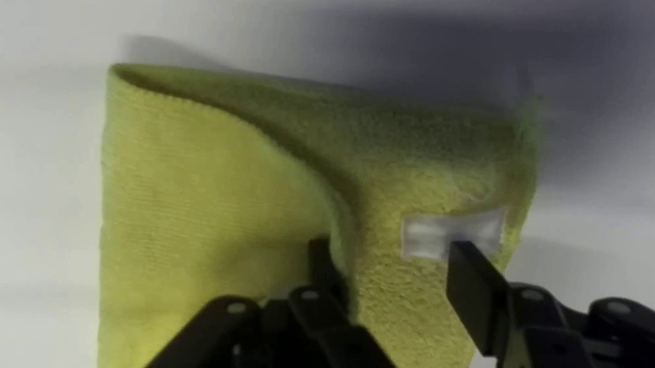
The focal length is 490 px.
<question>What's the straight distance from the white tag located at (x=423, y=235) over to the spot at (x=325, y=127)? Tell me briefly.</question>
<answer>About 52 millimeters.</answer>
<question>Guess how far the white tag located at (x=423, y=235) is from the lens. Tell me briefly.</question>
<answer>Roughly 174 millimeters.</answer>
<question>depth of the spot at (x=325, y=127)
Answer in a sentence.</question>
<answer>The camera is 163 millimeters from the spot at (x=325, y=127).</answer>
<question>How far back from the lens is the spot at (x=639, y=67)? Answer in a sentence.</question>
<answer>It's 160 millimeters away.</answer>
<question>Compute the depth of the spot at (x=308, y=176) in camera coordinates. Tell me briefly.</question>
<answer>162 millimeters, roughly.</answer>
